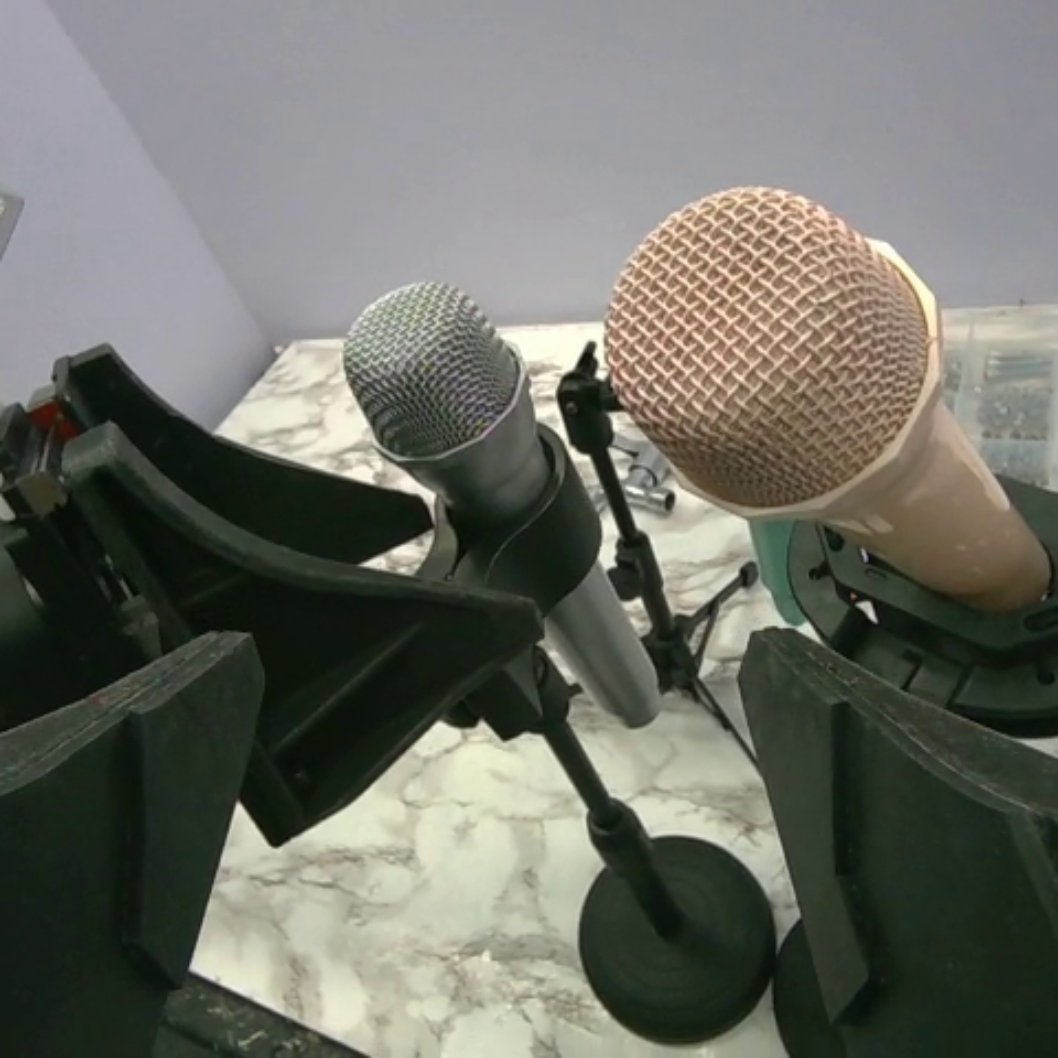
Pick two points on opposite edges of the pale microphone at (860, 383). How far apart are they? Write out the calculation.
Actual size: about 4.2 cm
Edges: (785, 520), (917, 279)
Size in pixels = sqrt((917 - 785)^2 + (520 - 279)^2) = 275 px
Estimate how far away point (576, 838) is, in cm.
54.5
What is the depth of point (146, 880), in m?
0.11
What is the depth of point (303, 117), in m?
0.90
